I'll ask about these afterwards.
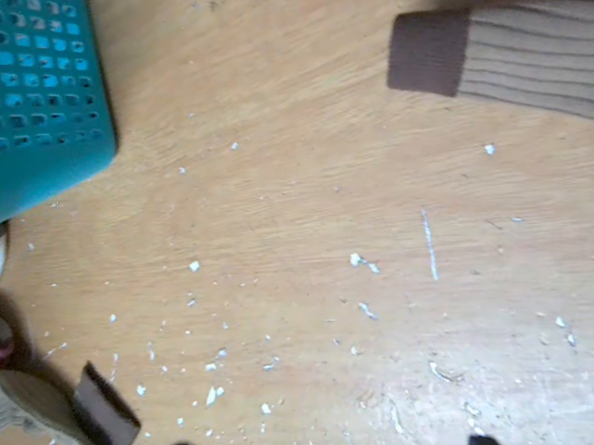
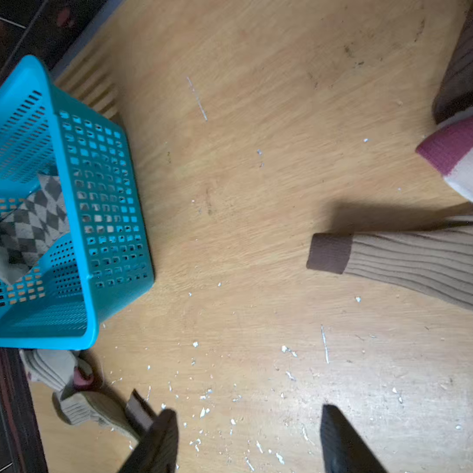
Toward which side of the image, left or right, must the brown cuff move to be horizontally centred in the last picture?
left
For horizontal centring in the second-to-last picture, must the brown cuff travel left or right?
left
